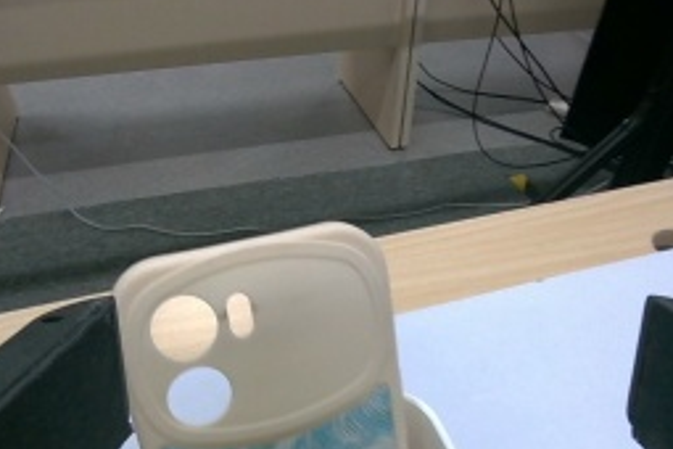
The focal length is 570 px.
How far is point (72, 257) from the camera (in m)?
1.417
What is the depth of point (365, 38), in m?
1.545
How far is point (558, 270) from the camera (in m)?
0.422
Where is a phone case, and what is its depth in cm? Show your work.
Location: (257, 323)
Edge pixels: (140, 440), (401, 404)
Span in the image = √((401 − 140)² + (440 − 404)²) = 263 px
Actual span ≈ 8.1 cm
Depth = focal length × actual span ÷ span in the image = 570 × 8.1 ÷ 263 = 17.6 cm
